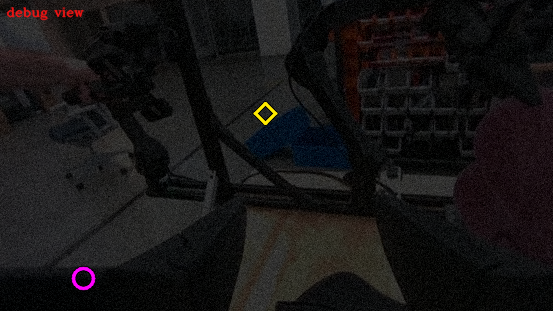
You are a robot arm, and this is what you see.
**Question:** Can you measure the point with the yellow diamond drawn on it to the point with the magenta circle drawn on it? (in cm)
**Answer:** 399.5 cm

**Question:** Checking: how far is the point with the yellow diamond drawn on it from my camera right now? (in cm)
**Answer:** 398.5 cm

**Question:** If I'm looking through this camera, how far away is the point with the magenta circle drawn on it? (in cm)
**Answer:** 3.5 cm

